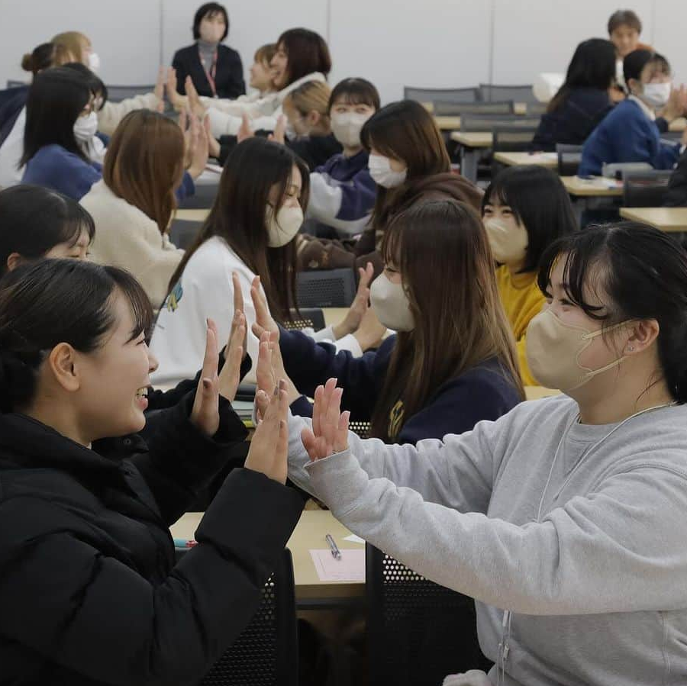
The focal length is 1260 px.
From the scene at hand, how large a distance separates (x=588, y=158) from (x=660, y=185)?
0.84 metres

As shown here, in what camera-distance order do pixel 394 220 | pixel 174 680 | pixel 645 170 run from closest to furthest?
pixel 174 680
pixel 394 220
pixel 645 170

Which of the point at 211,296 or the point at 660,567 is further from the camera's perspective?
the point at 211,296

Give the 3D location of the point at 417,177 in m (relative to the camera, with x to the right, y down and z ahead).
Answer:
(0.27, -0.60, 4.57)

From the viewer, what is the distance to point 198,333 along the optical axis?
10.8 feet

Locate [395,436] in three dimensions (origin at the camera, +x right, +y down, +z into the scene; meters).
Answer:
(0.11, 0.20, 2.64)

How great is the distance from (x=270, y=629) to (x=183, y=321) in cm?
142

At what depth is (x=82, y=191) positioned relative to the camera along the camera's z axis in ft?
16.0

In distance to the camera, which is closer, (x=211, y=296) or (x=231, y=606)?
(x=231, y=606)

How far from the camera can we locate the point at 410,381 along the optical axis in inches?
100

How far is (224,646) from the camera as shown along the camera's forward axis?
1528 millimetres

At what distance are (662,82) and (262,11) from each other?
423cm

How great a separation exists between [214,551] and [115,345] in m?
0.31

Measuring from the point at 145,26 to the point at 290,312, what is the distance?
810 centimetres

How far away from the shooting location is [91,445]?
179cm

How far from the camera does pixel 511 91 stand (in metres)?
11.6

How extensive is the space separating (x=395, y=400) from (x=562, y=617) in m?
0.98

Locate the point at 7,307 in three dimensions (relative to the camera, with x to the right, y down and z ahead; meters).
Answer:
(-0.43, -0.05, 1.61)

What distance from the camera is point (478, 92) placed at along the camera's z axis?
37.7 feet

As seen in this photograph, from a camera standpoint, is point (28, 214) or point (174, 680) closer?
point (174, 680)

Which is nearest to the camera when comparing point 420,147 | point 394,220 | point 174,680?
point 174,680

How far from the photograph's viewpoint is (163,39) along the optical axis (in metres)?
11.2

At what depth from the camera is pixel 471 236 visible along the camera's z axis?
252cm
